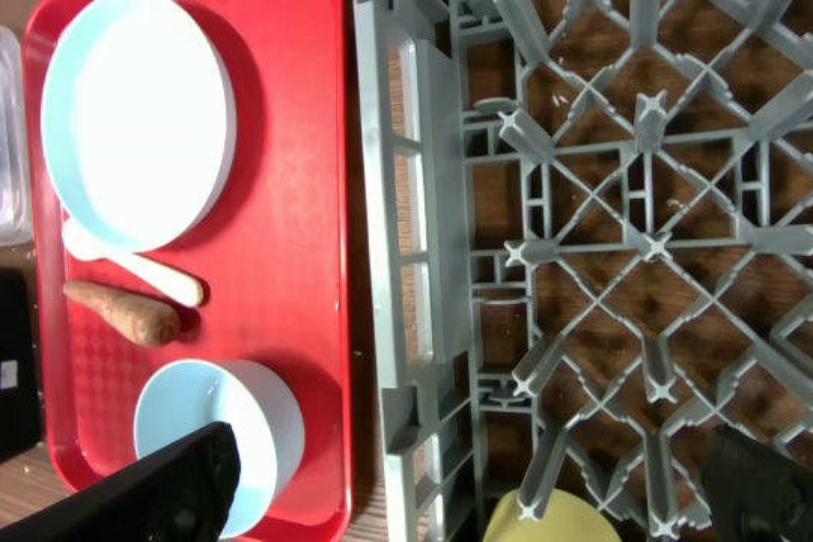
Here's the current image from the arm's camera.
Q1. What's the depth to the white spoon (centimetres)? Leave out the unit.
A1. 36.0

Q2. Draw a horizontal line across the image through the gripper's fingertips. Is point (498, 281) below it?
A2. no

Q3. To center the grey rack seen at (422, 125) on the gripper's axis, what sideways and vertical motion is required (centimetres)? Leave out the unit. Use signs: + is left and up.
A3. (+2.4, +3.7)

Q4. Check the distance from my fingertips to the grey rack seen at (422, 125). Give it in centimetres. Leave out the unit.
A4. 17.4

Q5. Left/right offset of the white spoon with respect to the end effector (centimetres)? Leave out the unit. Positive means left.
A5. +22.3

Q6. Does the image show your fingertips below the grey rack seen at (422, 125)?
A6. yes

